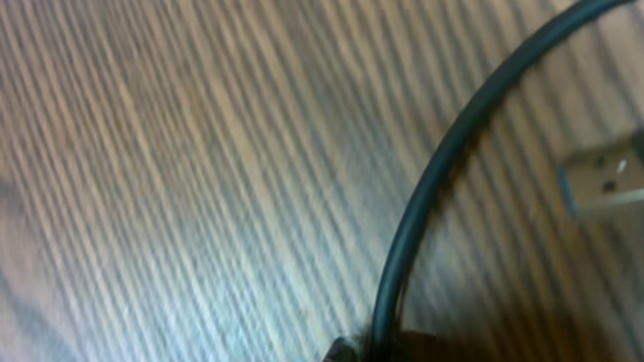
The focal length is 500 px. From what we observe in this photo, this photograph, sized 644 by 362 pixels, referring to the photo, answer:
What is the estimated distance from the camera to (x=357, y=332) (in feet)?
0.33

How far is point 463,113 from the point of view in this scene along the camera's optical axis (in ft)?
0.30

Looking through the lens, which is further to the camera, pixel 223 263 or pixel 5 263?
pixel 5 263

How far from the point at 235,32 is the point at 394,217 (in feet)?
0.17

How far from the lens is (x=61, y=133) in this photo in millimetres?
128

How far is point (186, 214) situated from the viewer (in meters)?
0.12

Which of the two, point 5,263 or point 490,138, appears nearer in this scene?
point 490,138

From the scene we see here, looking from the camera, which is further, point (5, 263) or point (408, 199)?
point (5, 263)

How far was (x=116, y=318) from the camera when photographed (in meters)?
0.12

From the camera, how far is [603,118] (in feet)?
0.27

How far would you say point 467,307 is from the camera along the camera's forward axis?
0.302 ft

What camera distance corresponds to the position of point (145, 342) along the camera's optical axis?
0.12m

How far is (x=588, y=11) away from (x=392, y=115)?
0.133 ft

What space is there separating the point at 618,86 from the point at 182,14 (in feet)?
0.30

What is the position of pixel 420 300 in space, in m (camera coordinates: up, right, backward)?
(-0.023, 0.019, -0.095)

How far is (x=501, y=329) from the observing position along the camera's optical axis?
0.294 feet

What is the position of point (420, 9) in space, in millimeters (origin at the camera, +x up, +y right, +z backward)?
(34, 19, -96)

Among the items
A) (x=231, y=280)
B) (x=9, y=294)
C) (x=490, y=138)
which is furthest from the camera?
(x=9, y=294)

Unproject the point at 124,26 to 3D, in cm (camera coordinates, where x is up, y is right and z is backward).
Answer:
(3.6, -4.6, -12.2)

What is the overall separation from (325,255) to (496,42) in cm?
5.4

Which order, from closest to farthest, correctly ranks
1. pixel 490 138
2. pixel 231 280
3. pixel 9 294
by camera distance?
pixel 490 138 → pixel 231 280 → pixel 9 294

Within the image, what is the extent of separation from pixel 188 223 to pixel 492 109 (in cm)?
7.0
